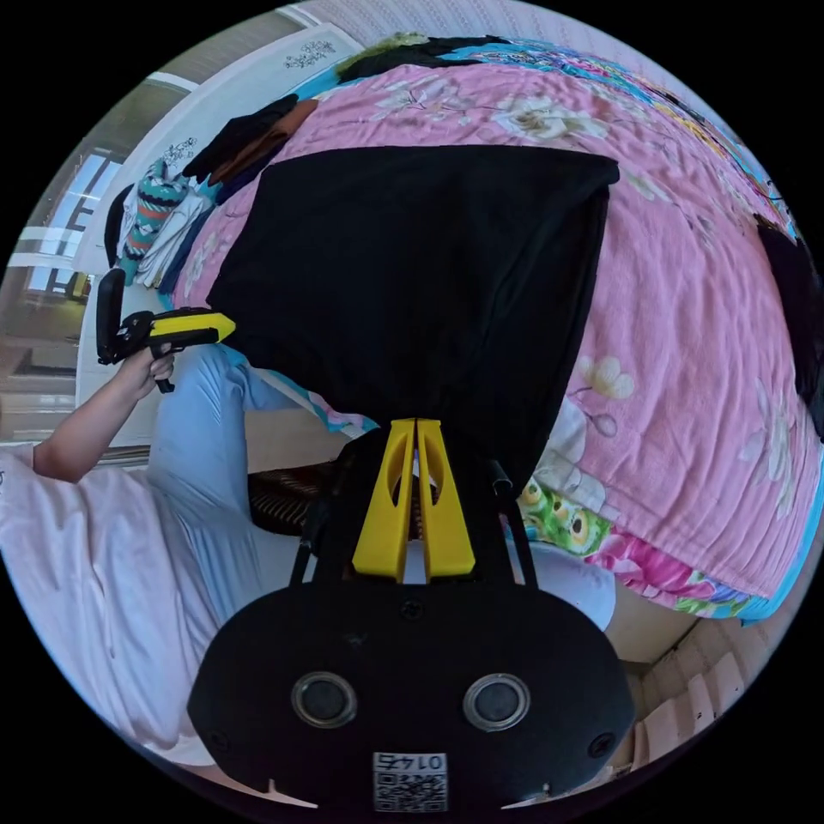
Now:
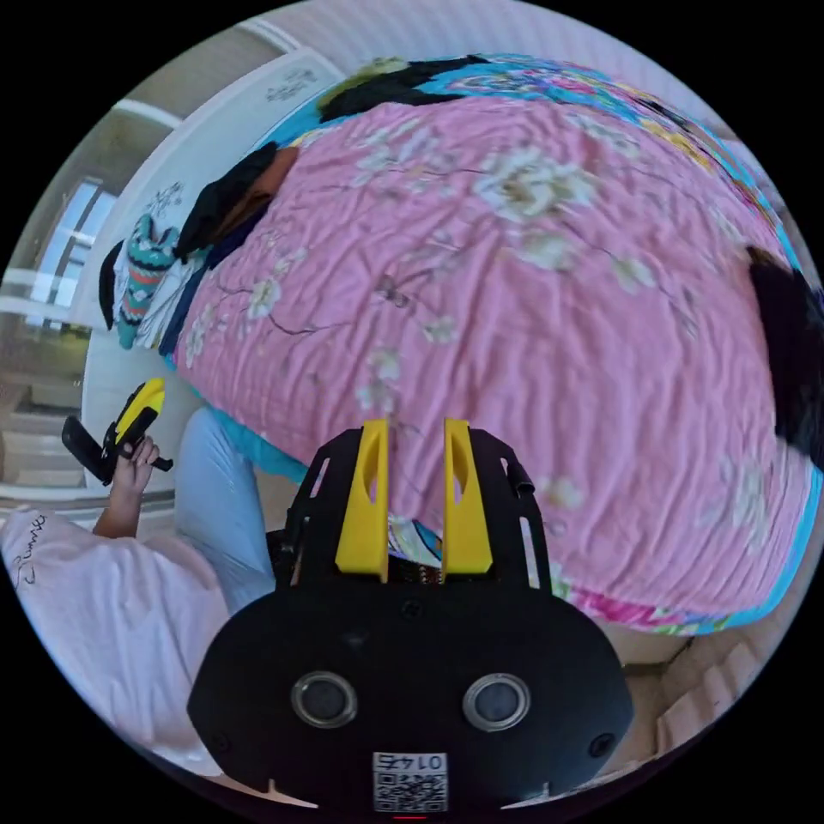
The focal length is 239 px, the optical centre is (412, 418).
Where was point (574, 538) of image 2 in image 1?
[625, 442]
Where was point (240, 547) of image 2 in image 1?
[215, 479]
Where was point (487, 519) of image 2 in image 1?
on the gripper
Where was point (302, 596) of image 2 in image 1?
on the gripper
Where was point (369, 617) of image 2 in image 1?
on the gripper
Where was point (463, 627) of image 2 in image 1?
on the gripper
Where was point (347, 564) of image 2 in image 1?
on the gripper
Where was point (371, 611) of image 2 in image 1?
on the gripper
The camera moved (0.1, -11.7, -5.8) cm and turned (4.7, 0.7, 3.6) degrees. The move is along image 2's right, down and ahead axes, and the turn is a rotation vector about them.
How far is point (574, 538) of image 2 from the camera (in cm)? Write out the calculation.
In image 1: (625, 442)
Lens distortion: too large to triangulate
Estimated depth ≈ 22.4 cm
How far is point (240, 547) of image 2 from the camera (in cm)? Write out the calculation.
In image 1: (215, 479)
Lens distortion: too large to triangulate
Estimated depth ≈ 41.8 cm
